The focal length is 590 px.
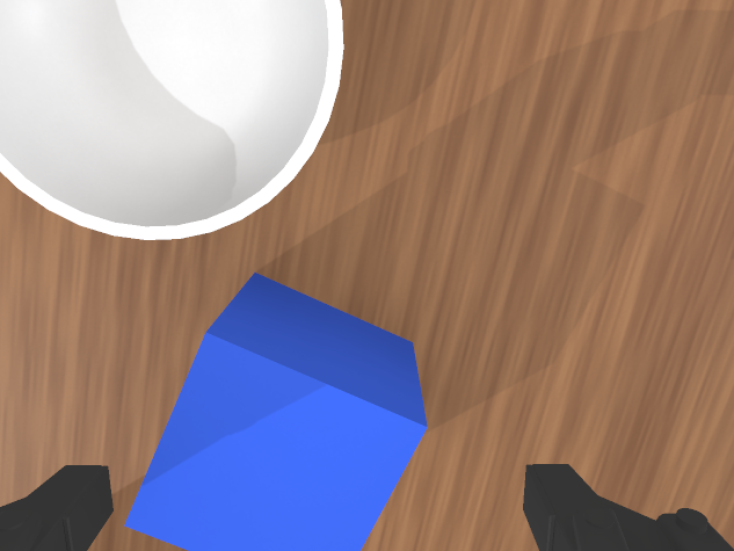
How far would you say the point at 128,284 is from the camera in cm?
15.9

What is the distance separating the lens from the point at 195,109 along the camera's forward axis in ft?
0.471

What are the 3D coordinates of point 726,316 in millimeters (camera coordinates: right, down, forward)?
(98, 11, 159)

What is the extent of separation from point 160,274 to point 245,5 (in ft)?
0.233

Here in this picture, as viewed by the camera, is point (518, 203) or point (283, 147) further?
point (518, 203)

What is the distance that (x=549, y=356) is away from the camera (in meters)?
0.163

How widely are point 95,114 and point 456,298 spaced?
0.101m

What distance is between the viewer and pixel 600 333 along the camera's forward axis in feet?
0.527

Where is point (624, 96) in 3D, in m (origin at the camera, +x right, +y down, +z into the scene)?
(0.064, -0.044, 0.145)

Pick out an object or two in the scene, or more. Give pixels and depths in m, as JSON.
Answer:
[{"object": "bowl", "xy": [143, 101], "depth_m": 0.143}, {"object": "cube", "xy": [283, 432], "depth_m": 0.117}]

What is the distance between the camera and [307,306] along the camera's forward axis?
0.495ft

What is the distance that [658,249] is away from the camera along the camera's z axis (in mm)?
155

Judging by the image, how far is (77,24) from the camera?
139 mm

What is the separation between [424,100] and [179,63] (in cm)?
6.0

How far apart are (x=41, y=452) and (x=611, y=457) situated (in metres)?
0.165

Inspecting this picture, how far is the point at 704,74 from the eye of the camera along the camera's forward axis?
144 millimetres
